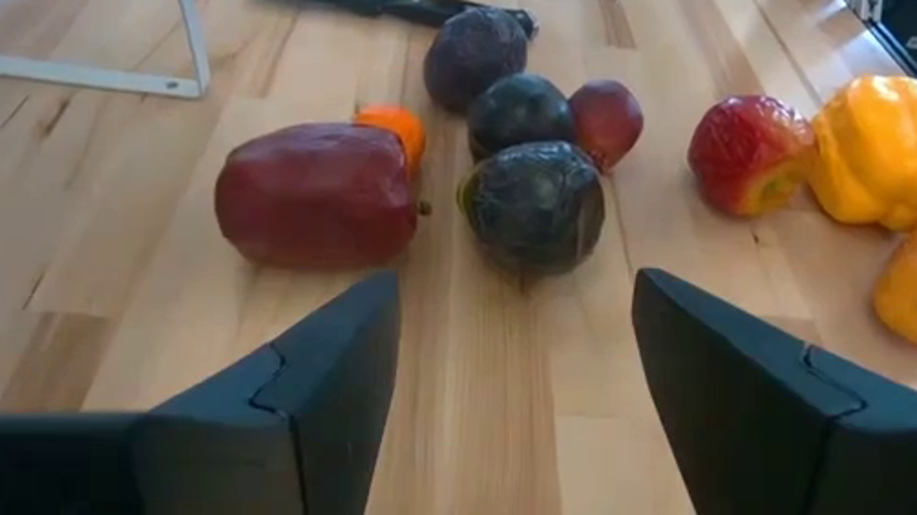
Q: Looking at the image, is the maroon fruit at (313, 189) to the left or to the right of the gripper's fingertips?
A: left
Q: Say right or left: where are the gripper jaws relative to the red fruit at (605, 106) in the photo?
A: left
Q: Look at the maroon fruit at (313, 189): is the dark fruit at (475, 55) to its left or its right in the photo?
A: right
Q: Judging by the image, which way, down or up, should the red fruit at (605, 106) go to reach the maroon fruit at (313, 189)?
A: down
